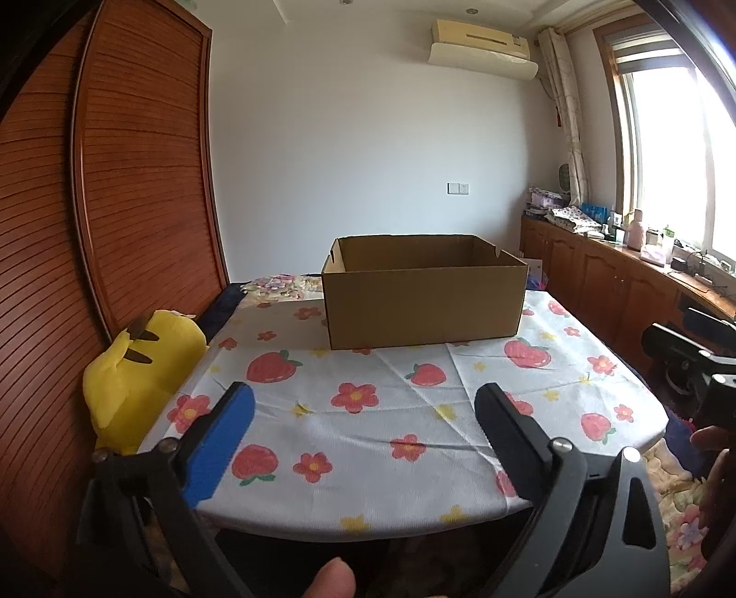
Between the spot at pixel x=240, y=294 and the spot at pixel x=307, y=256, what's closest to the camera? spot at pixel x=240, y=294
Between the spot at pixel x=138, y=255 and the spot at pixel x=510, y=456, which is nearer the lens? spot at pixel x=510, y=456
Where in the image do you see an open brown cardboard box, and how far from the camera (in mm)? x=423, y=304, 385 millimeters
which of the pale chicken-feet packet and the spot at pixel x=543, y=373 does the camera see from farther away not in frame
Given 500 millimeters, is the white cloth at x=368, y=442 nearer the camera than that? yes
